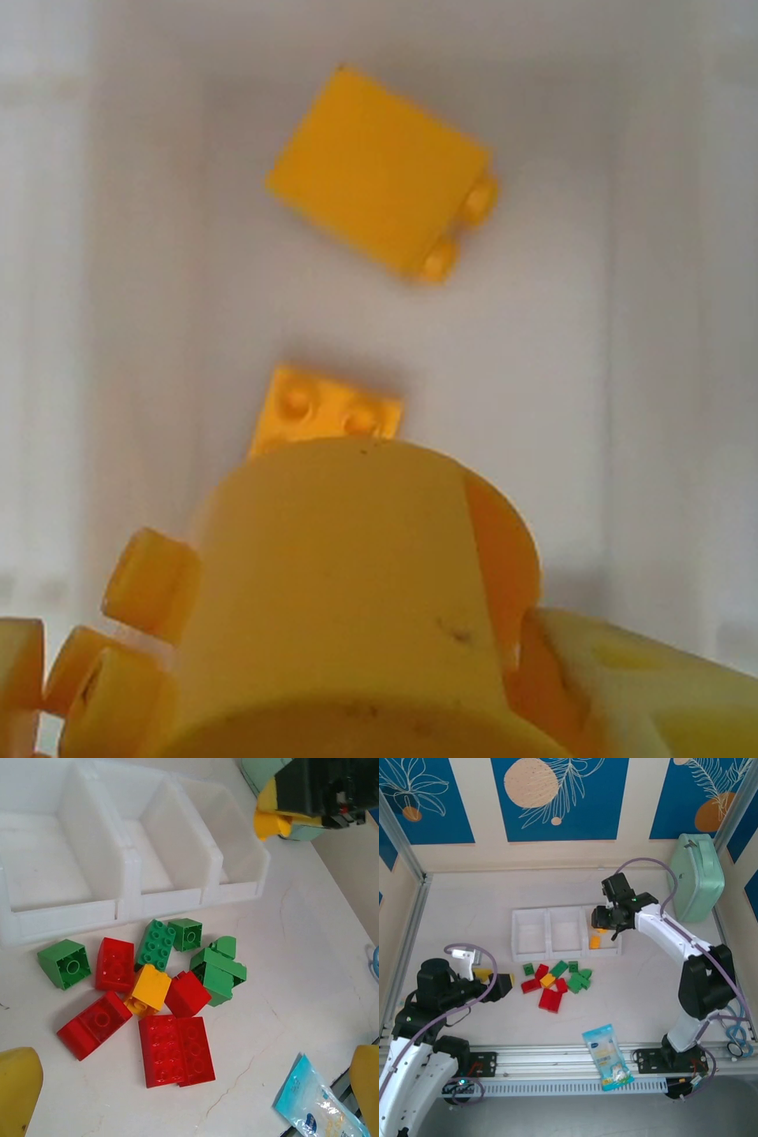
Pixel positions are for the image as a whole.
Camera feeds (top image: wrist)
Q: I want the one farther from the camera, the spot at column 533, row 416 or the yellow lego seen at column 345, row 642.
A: spot at column 533, row 416
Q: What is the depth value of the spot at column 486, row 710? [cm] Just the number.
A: 6.7
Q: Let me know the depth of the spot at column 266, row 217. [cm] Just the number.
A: 22.6
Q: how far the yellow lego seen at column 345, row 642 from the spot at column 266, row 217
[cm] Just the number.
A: 16.9
